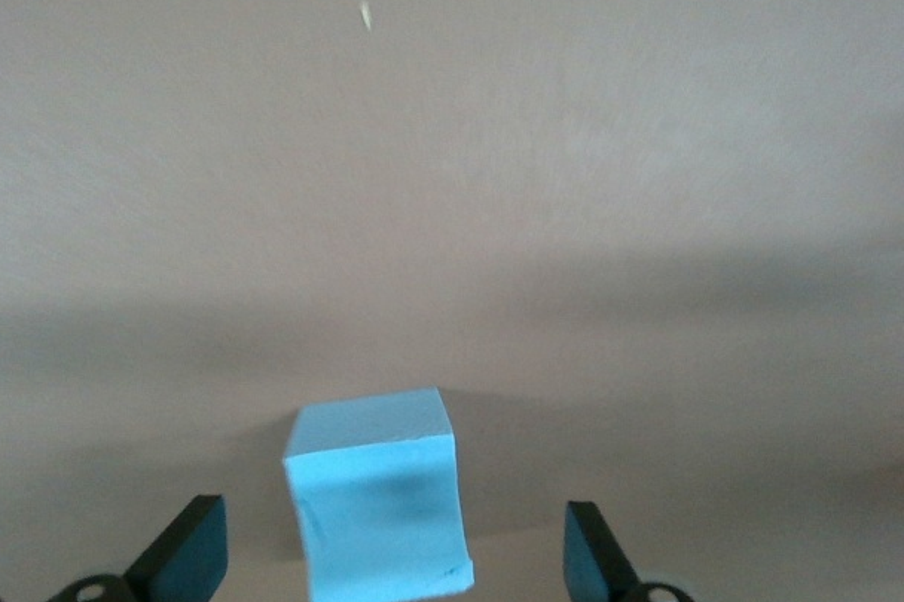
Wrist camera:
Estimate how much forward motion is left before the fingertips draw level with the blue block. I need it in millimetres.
28 millimeters
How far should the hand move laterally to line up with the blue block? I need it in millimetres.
8 millimeters left
